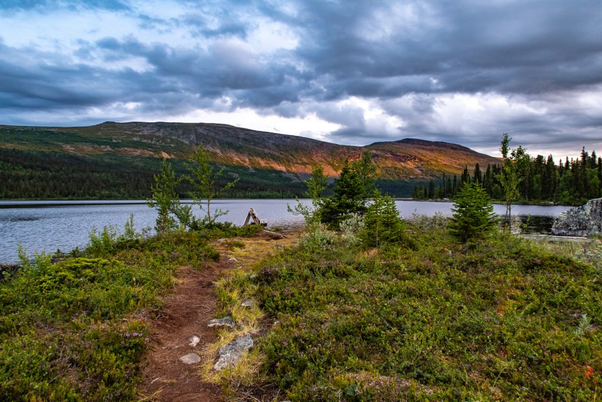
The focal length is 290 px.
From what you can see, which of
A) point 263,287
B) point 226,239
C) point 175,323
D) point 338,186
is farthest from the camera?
point 338,186

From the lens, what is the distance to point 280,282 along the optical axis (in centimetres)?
940

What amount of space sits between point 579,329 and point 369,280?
4.76 metres

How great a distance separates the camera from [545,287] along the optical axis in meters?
7.21

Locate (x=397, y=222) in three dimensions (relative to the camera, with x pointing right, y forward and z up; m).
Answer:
(4.73, 14.48, -1.04)

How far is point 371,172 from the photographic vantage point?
108ft

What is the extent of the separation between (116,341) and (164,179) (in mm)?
19398

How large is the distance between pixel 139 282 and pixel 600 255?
1448 centimetres

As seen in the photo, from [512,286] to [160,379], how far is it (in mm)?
8480

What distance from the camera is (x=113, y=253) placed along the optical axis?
1266 centimetres

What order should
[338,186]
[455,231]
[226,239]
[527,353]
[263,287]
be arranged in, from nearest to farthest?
[527,353]
[263,287]
[455,231]
[226,239]
[338,186]

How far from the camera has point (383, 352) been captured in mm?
5410

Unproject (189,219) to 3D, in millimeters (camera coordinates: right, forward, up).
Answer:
(-9712, 25641, -1640)

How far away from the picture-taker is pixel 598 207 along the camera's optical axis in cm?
2694

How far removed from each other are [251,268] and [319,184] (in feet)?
39.7

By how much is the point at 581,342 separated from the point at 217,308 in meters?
7.91

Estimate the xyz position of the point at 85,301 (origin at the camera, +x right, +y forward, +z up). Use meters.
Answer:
(-5.18, 7.07, -2.40)

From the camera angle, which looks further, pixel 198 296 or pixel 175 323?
pixel 198 296

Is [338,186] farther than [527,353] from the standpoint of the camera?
Yes

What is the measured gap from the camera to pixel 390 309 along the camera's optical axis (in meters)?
6.65

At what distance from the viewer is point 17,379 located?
4.02m

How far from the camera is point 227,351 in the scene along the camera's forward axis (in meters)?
6.10

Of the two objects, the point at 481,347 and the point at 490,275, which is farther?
the point at 490,275
